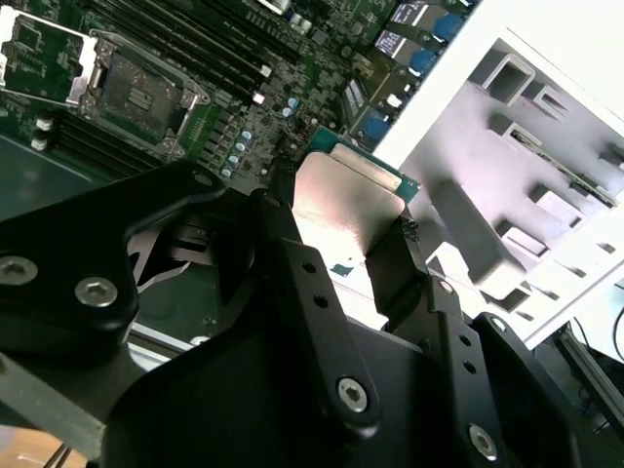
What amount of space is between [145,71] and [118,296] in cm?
30.4

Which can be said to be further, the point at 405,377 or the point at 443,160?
the point at 443,160

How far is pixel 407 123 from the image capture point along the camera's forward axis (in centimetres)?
18.7

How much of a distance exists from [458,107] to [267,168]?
0.590 ft

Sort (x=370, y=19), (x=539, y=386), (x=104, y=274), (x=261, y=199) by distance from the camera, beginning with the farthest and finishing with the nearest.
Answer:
(x=370, y=19)
(x=261, y=199)
(x=539, y=386)
(x=104, y=274)

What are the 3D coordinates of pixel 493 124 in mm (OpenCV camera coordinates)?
(166, -98, 348)

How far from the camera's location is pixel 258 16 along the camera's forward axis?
295 mm

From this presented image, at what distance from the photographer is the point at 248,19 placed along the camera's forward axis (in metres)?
0.296

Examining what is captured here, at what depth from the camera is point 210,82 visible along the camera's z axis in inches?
12.58

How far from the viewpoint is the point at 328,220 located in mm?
145

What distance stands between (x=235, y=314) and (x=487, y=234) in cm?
25.2

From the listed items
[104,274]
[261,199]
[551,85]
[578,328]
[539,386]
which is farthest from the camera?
[578,328]

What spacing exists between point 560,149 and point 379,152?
10.38 inches

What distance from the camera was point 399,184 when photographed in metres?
0.142

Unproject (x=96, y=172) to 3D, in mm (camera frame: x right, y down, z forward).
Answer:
(-200, -56, 359)

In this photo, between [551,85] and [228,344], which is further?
[551,85]

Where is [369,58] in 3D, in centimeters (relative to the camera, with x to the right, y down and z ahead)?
(4.2, -12.5, 27.7)

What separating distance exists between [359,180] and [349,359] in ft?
0.276

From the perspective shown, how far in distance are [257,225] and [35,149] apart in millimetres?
344

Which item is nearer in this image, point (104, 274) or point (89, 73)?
point (104, 274)

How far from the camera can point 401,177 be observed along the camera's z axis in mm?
141

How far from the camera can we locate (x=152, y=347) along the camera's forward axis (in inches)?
10.45

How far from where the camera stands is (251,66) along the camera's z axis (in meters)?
0.311
